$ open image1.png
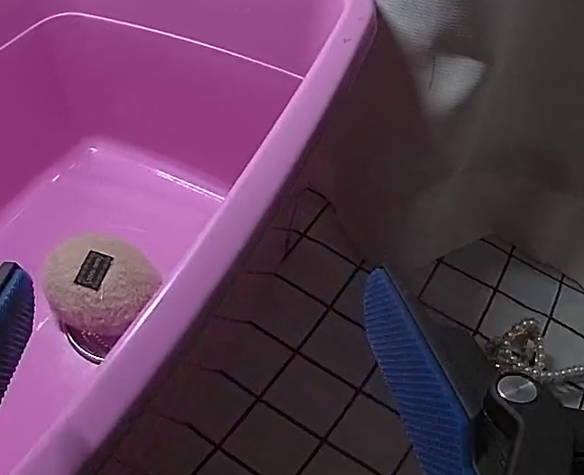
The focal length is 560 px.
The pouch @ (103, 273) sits 12.6 inches from the camera.
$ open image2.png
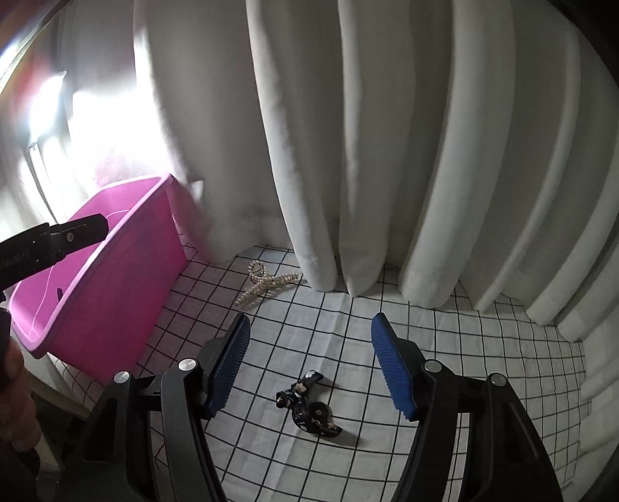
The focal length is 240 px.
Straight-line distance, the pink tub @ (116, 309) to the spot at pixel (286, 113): 12.9 inches.
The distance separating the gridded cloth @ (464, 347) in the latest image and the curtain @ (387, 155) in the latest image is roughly 11.9 inches.
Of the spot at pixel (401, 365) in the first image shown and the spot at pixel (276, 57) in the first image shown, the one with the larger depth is the spot at pixel (276, 57) in the first image shown.
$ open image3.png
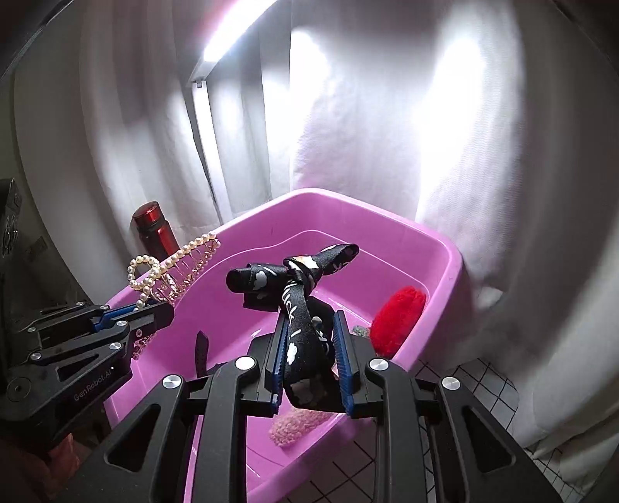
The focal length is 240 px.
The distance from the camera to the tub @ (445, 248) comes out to 8.9 inches.
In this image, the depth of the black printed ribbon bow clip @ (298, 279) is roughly 5.1 inches.
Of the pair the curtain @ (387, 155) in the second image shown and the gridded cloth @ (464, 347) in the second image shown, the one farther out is the gridded cloth.
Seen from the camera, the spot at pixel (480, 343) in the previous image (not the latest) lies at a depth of 11.7 inches.
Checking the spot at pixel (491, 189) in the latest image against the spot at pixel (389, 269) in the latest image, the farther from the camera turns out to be the spot at pixel (389, 269) in the latest image.
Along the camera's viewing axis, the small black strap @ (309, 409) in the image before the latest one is 9.7 inches out.
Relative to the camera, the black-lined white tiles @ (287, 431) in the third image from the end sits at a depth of 12.6 inches.
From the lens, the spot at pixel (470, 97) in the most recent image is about 5.1 inches away.
